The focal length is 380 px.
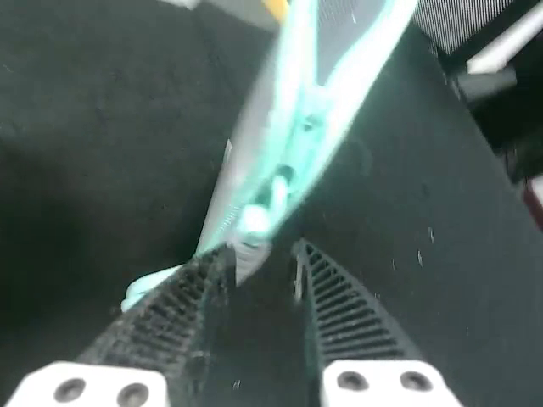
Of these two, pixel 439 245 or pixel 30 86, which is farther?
pixel 439 245

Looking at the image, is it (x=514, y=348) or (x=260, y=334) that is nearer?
(x=260, y=334)

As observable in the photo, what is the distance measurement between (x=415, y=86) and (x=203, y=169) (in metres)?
0.293

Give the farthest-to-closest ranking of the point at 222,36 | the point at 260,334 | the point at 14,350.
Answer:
1. the point at 222,36
2. the point at 260,334
3. the point at 14,350

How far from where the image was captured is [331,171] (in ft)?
1.185

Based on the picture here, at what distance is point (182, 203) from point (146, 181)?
0.103 ft

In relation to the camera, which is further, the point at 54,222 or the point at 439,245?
the point at 439,245

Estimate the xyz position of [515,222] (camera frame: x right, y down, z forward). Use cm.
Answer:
(28.6, 2.8, 44.5)

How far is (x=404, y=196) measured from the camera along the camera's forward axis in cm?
38.8

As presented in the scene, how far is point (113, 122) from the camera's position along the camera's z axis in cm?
29.3

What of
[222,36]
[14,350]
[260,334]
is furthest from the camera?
[222,36]

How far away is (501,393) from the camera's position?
0.353 meters

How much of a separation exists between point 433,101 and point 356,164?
16.4cm

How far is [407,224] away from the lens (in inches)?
14.84

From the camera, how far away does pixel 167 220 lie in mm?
285

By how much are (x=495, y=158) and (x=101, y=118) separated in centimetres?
44.2

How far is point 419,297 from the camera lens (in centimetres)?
35.3

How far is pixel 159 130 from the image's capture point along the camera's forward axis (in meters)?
0.305

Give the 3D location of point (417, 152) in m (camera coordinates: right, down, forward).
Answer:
(0.163, -0.050, 0.419)

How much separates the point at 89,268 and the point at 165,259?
49mm

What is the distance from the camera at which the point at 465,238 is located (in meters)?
0.402

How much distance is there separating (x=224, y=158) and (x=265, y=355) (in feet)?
0.511

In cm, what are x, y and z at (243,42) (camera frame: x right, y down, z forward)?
(-2.3, -14.9, 37.1)
